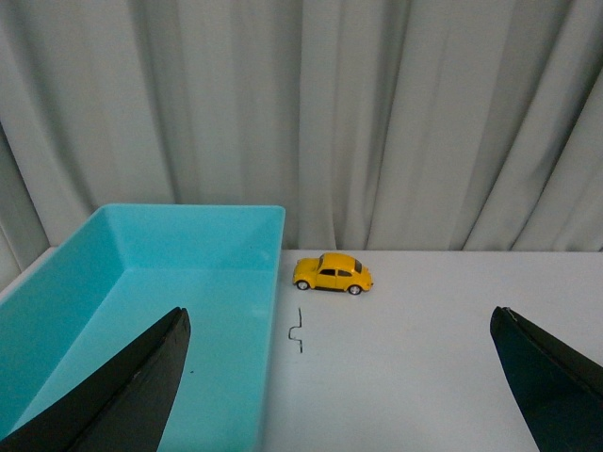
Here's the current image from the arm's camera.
(1) In the end effector's frame, what is the left/right and up/down move toward the bin @ x=141, y=312, in mm?
Solution: left: 207, down: 252
(2) What's the remaining forward stroke to the bin @ x=141, y=312, in mm? Number only.
Solution: 278
